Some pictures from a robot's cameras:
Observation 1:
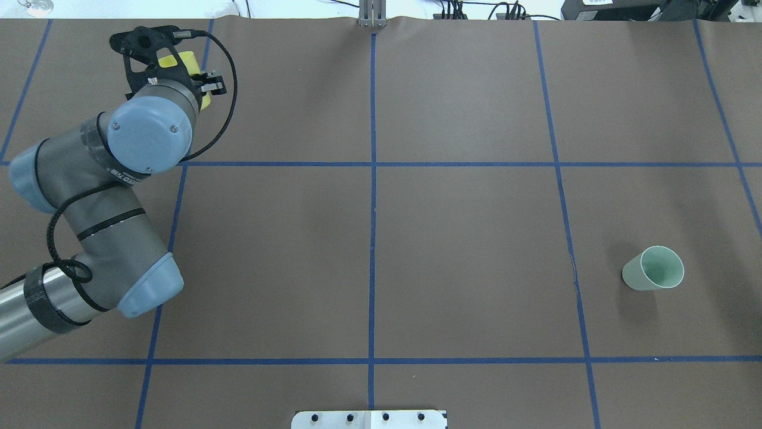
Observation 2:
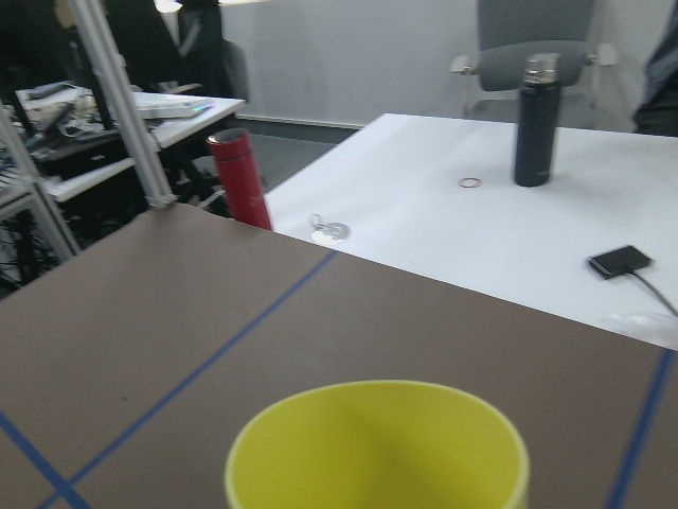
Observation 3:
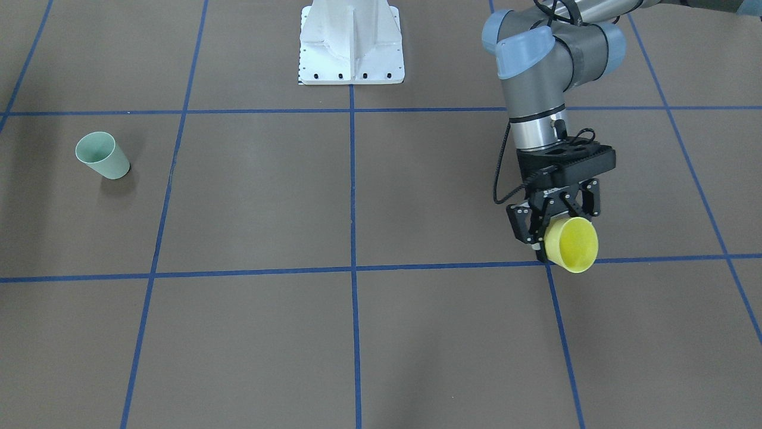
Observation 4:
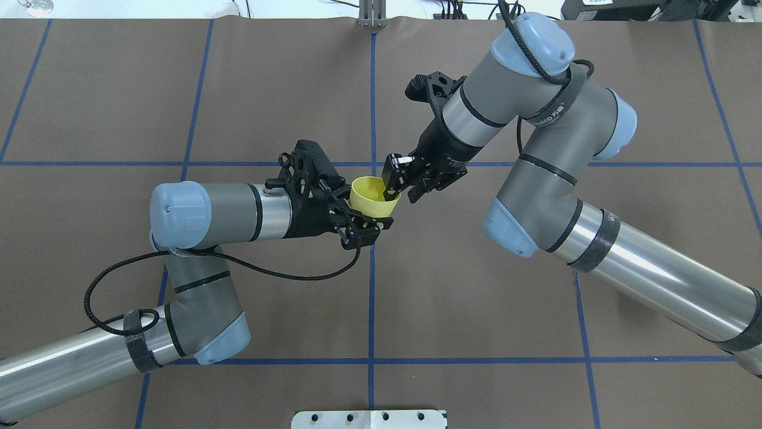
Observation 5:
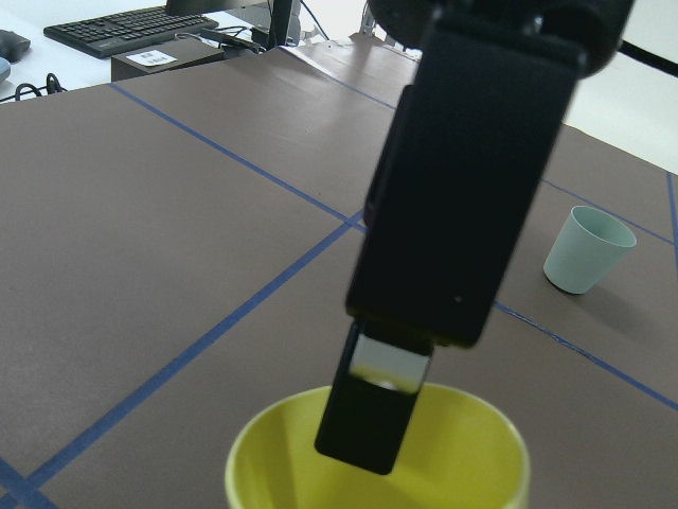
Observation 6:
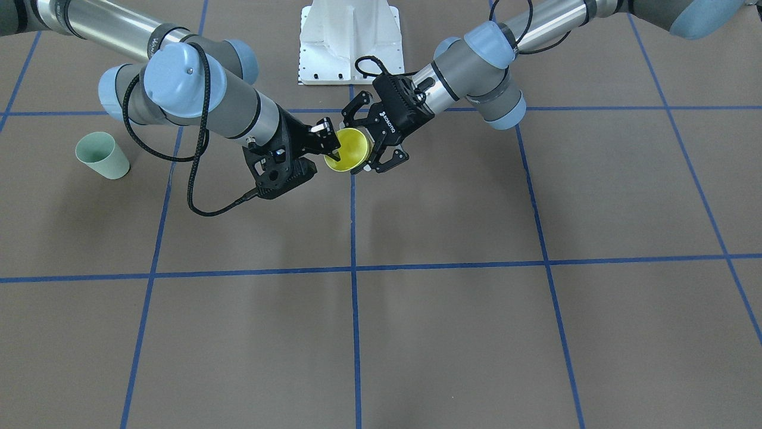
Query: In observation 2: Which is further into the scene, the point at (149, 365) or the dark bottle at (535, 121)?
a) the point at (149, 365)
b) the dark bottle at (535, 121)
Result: b)
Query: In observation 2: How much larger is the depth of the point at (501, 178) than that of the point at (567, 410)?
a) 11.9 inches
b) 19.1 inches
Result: b)
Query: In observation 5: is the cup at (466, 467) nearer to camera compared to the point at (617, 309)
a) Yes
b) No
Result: a)
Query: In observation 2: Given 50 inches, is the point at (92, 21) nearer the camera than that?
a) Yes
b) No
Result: a)
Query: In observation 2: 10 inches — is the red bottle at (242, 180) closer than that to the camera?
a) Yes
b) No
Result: b)
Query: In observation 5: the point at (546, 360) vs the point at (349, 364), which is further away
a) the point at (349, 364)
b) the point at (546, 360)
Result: b)
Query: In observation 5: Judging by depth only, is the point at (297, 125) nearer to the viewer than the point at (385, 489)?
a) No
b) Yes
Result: a)
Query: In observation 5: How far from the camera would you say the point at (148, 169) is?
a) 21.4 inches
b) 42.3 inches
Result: a)
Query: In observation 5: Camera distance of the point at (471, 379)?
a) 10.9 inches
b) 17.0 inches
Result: b)
